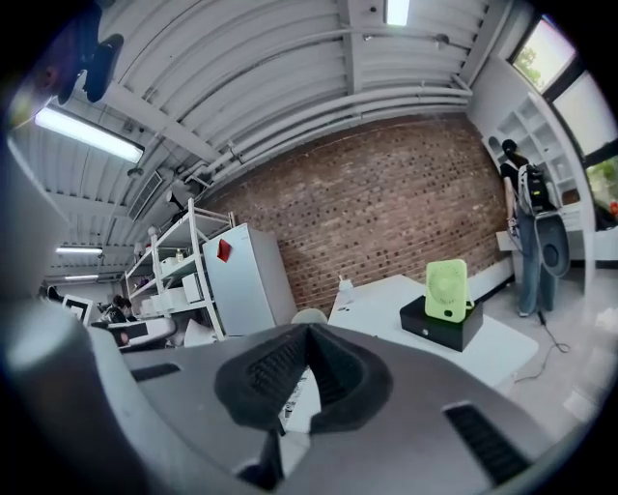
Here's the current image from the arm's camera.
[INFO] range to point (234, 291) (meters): 1.05
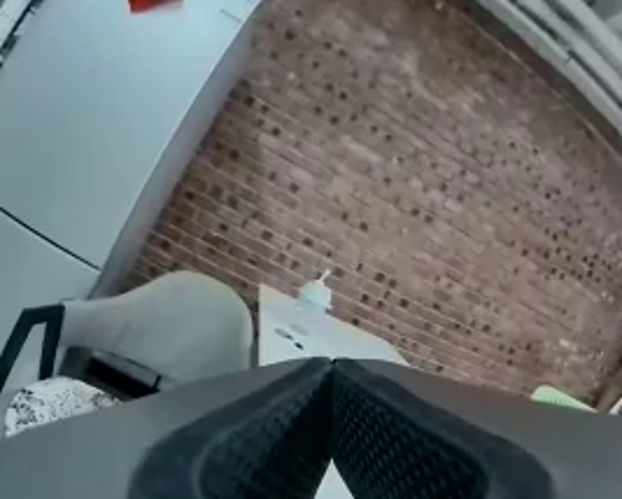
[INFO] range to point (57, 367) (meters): 0.77
